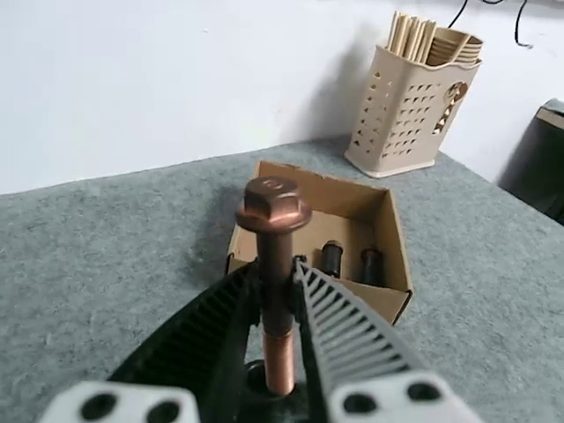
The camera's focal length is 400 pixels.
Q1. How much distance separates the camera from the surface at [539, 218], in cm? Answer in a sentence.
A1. From the lens, the surface at [539, 218] is about 54.7 cm away.

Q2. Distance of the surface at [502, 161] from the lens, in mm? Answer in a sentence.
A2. The camera sees the surface at [502, 161] at a depth of 939 mm.

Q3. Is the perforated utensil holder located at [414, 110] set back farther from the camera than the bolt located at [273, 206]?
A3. yes

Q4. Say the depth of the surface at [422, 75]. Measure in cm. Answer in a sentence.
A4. From the lens, the surface at [422, 75] is about 45.3 cm away.

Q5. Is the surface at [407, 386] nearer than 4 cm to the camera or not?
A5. no

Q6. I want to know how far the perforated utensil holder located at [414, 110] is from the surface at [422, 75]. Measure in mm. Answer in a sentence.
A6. The distance separating the perforated utensil holder located at [414, 110] and the surface at [422, 75] is roughly 47 mm.

